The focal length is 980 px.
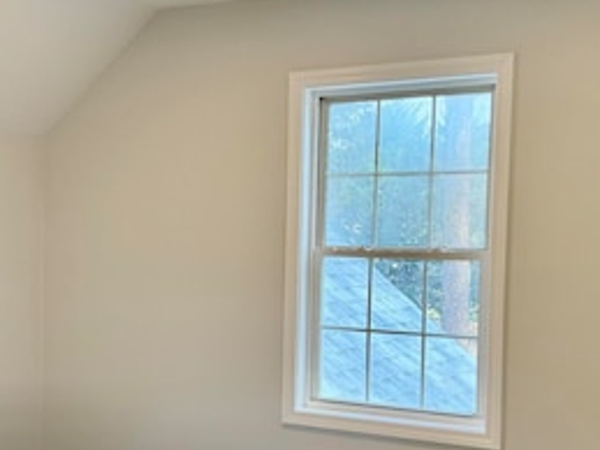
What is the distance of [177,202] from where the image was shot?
14.8 feet

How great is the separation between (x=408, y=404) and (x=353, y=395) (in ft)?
0.81

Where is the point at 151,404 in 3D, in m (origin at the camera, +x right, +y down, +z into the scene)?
(-0.69, 0.84, 4.53)

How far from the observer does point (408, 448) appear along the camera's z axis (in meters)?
4.01

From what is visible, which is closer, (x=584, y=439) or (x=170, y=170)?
(x=584, y=439)

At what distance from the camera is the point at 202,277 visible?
4.45 m

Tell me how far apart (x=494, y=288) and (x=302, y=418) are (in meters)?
0.97

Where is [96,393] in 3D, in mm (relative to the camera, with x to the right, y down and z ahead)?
(-990, 817, 4667)

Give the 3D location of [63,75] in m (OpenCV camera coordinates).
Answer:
(-1.10, -0.70, 4.51)

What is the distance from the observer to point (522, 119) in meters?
3.89

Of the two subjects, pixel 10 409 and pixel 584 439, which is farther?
pixel 10 409

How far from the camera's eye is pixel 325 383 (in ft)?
14.1

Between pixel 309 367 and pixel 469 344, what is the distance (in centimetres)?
69

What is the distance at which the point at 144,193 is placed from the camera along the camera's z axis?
458 cm

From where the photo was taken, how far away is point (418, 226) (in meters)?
4.12

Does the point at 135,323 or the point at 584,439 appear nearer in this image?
the point at 584,439

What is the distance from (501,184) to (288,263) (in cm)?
94

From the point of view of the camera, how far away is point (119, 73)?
464cm

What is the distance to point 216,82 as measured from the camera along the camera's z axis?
14.5ft

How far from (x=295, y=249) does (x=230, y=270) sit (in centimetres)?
34

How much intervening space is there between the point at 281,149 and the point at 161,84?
700mm
